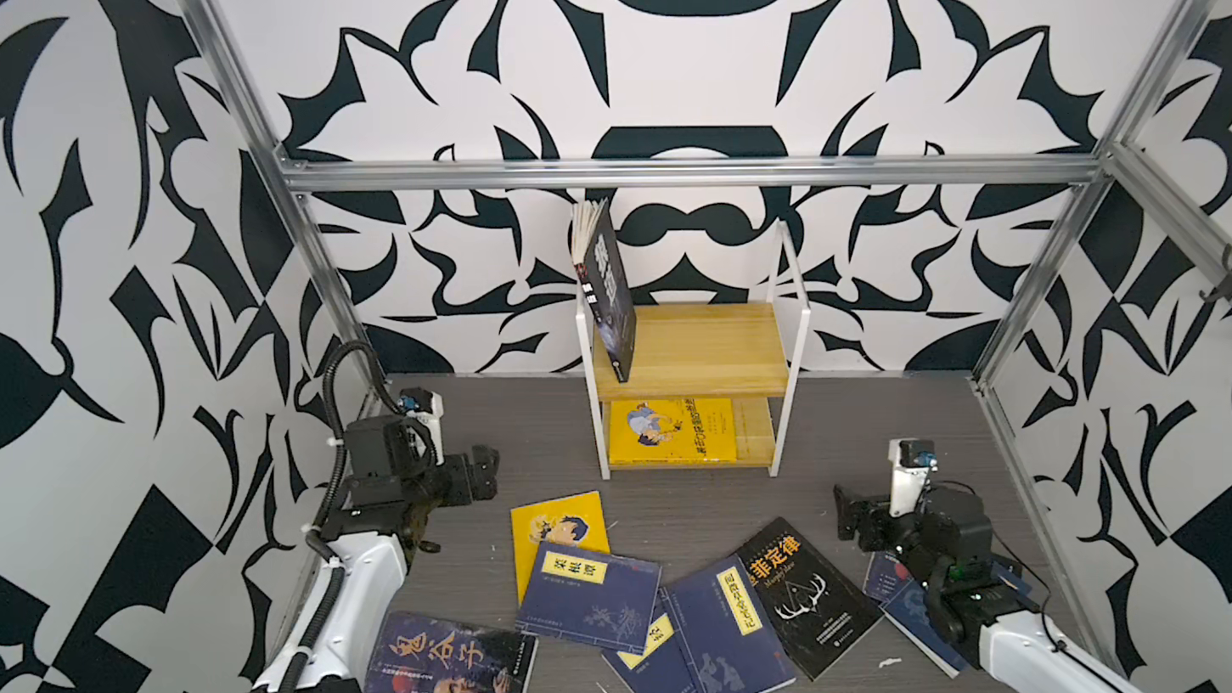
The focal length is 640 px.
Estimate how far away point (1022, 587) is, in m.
0.93
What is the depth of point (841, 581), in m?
0.95
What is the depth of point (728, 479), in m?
1.08
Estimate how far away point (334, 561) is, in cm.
53.2
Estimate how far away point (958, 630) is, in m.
0.63
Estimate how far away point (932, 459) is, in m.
0.72
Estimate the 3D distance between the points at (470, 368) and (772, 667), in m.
0.80
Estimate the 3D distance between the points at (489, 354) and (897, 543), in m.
0.84
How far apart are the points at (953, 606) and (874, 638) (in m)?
0.29
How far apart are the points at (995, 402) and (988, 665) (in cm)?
82.0
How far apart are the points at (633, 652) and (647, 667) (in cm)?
2.8
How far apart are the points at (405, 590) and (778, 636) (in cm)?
51.4
